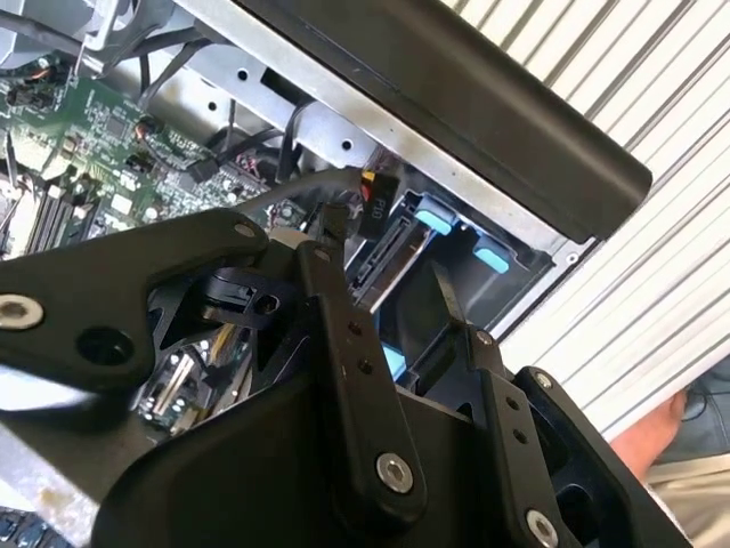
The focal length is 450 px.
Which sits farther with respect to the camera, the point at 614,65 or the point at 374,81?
the point at 614,65

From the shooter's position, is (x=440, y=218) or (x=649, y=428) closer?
(x=440, y=218)

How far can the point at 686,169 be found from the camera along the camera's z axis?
329 millimetres

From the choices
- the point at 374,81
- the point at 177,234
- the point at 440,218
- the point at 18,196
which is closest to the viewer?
the point at 177,234

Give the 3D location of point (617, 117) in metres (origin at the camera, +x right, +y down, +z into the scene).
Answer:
(0.179, -0.110, 0.315)

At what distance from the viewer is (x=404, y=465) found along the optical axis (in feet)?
0.216

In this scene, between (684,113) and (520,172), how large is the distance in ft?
0.761

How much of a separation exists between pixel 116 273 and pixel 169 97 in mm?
286

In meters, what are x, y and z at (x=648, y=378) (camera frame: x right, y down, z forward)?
(0.268, 0.099, 0.420)

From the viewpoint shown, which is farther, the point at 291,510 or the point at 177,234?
the point at 177,234

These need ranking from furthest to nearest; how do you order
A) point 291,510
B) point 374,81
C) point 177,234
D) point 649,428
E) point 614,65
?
point 649,428, point 614,65, point 374,81, point 177,234, point 291,510

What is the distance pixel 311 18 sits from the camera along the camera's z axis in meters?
0.148

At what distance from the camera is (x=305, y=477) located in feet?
0.214

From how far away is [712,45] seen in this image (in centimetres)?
29.2

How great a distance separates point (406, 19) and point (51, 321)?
13.8 cm

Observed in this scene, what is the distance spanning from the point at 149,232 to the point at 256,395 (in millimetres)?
39

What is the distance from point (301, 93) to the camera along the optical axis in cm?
22.5

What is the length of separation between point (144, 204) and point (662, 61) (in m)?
0.378

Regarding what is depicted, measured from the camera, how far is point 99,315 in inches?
2.59

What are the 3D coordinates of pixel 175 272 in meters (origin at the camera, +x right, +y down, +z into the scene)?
(-0.034, 0.000, 0.082)

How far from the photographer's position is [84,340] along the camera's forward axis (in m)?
0.063

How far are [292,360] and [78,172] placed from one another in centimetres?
31.7

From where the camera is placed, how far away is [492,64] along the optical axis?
156 millimetres
